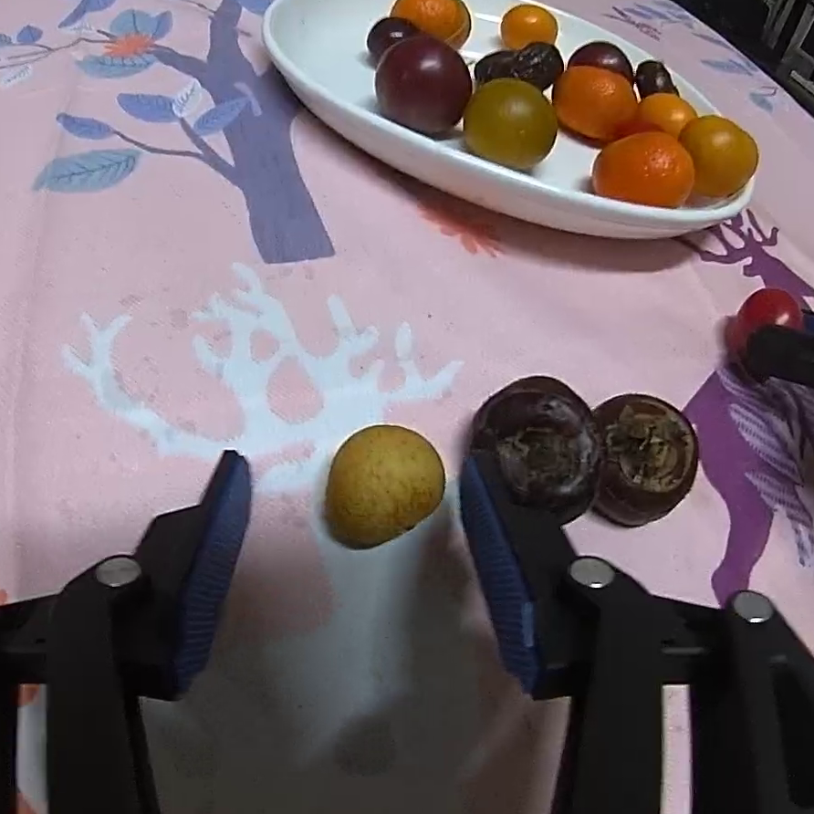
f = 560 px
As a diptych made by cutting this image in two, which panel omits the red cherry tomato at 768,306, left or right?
left
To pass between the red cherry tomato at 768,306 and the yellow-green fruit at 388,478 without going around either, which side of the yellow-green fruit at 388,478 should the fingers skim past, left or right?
right
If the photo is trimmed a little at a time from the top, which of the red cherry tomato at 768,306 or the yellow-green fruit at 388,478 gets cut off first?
the red cherry tomato
